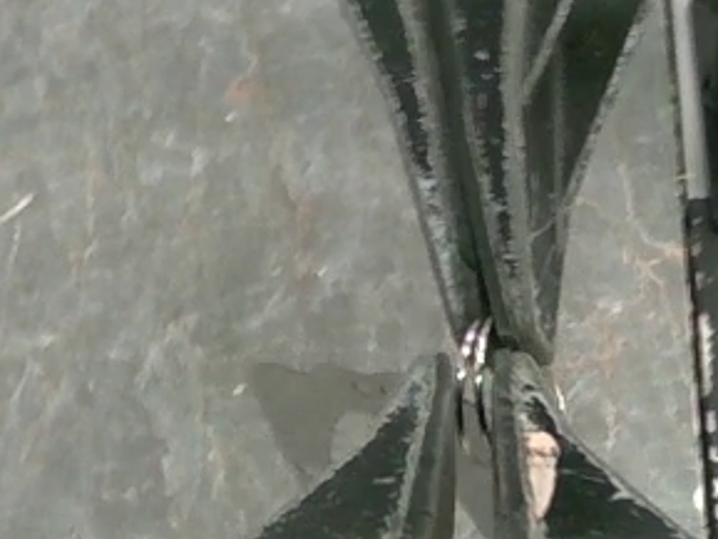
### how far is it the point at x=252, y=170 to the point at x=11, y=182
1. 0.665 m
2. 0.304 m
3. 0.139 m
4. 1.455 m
3

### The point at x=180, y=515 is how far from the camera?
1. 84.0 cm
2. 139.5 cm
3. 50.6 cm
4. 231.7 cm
3

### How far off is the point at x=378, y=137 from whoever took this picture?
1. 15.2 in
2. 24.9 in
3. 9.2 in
2

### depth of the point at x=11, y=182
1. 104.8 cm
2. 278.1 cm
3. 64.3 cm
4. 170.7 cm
3

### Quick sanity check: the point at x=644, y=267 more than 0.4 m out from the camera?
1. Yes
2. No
1

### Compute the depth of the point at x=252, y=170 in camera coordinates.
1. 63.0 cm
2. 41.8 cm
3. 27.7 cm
1

